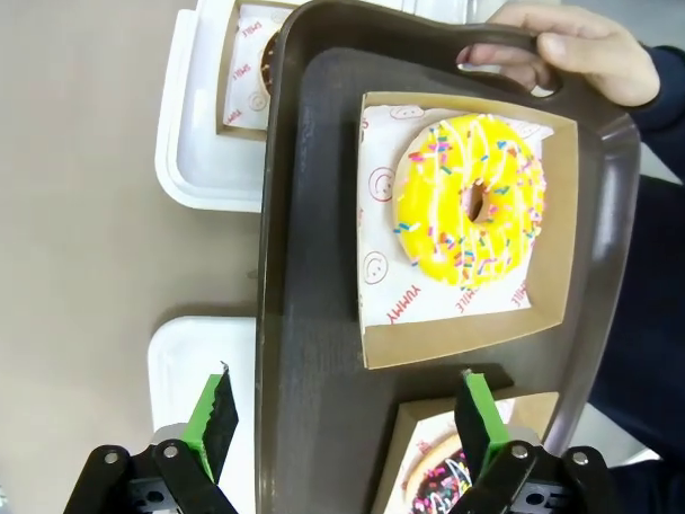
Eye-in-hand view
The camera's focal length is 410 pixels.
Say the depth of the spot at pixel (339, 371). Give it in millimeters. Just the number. 228
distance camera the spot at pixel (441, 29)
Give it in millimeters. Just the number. 183
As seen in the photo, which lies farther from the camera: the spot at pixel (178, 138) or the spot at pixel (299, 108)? spot at pixel (178, 138)
